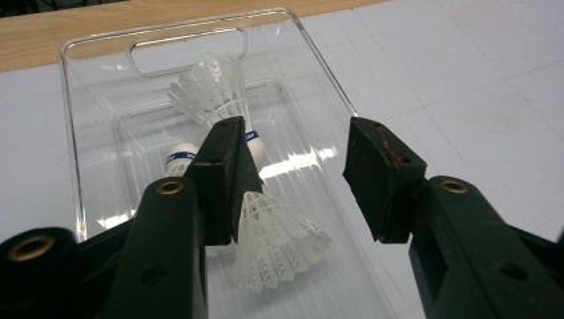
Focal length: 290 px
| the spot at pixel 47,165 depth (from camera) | 217 millimeters |
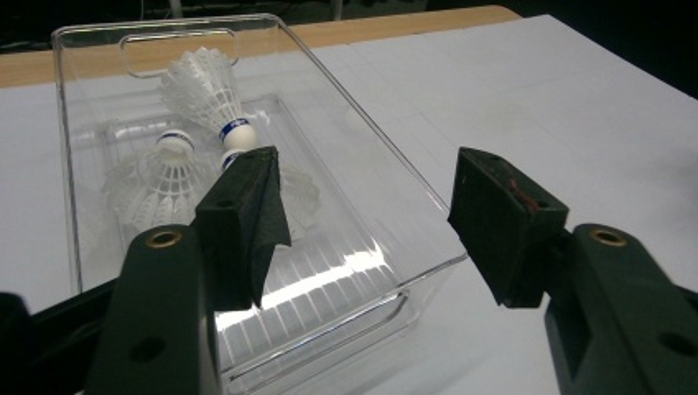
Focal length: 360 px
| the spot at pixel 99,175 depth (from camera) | 253 millimeters |
